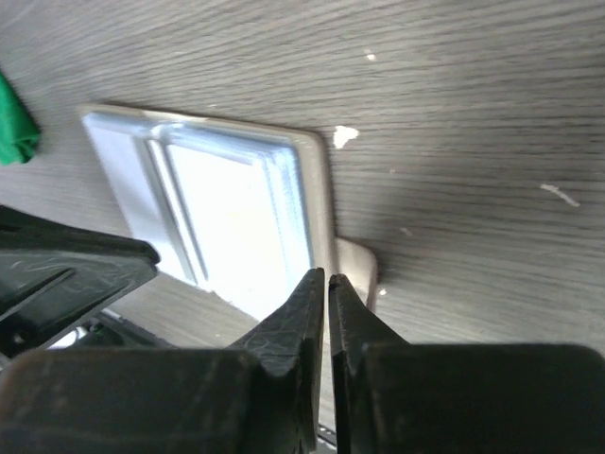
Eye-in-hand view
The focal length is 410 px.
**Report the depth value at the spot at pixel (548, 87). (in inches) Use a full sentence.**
Relative to the camera, the spot at pixel (548, 87) sits at a depth of 3.4 in.

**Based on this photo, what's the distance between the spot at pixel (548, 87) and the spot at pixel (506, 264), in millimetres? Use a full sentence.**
The spot at pixel (548, 87) and the spot at pixel (506, 264) sit about 51 mm from each other.

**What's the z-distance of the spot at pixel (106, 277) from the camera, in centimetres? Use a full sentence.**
From the lens, the spot at pixel (106, 277) is about 20.5 cm away.

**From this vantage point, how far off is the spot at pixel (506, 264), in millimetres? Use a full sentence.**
The z-distance from the camera to the spot at pixel (506, 264) is 115 mm.

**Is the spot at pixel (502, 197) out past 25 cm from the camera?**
No

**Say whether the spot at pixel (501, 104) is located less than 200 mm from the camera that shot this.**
Yes

